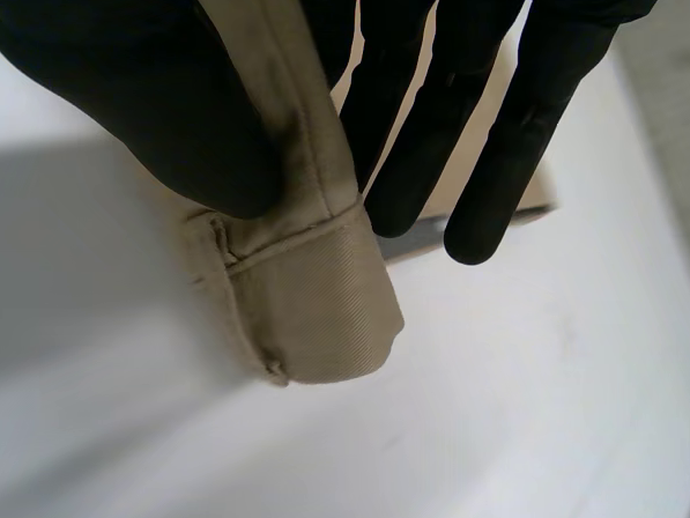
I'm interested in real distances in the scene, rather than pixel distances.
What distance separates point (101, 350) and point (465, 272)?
0.725ft

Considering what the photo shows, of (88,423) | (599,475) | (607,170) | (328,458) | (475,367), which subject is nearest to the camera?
(88,423)

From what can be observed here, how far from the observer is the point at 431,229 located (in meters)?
0.29

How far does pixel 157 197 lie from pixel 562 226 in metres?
0.34

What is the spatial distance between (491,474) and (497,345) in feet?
0.26

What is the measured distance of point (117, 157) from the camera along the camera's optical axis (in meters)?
0.18

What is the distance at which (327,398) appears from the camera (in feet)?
0.72

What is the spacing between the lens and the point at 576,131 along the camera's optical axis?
0.47 meters

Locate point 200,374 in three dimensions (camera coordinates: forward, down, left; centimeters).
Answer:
(18.7, 4.7, 6.0)

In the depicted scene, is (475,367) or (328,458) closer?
(328,458)

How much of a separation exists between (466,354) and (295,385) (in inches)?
4.97

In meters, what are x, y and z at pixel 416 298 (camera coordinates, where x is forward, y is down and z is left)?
(0.272, 0.023, -0.042)

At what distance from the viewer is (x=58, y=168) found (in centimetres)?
16.8

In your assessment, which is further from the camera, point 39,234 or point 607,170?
point 607,170

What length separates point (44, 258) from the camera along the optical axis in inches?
6.32

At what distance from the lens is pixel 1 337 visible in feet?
0.49

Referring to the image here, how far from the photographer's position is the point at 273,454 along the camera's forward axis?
19.9 centimetres

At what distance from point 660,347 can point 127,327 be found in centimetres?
53.2

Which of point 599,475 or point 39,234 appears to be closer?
point 39,234

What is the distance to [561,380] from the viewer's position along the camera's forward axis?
35.1cm

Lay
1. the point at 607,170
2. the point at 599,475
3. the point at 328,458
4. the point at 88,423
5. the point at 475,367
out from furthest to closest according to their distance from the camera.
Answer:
1. the point at 607,170
2. the point at 599,475
3. the point at 475,367
4. the point at 328,458
5. the point at 88,423

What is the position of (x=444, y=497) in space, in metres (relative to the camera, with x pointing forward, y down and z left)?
(0.255, 0.132, -0.055)

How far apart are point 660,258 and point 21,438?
638 mm
